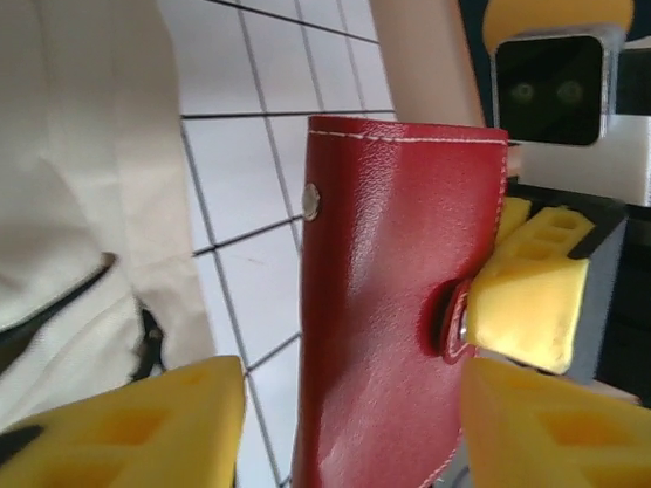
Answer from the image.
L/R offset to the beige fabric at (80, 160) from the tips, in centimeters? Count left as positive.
12.8

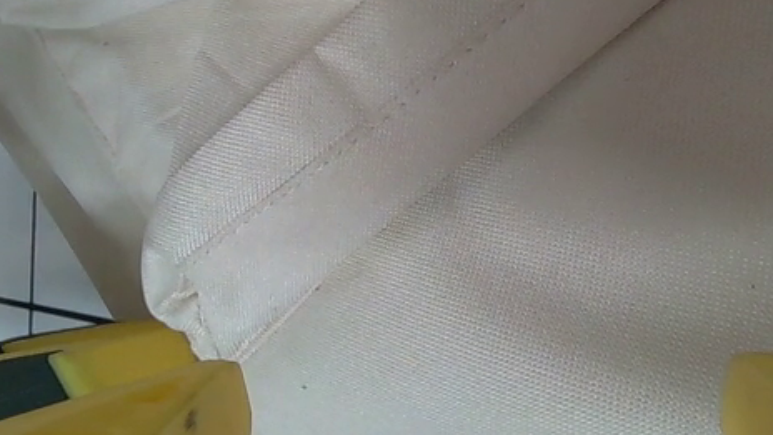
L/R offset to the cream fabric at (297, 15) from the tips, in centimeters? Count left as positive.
4.7

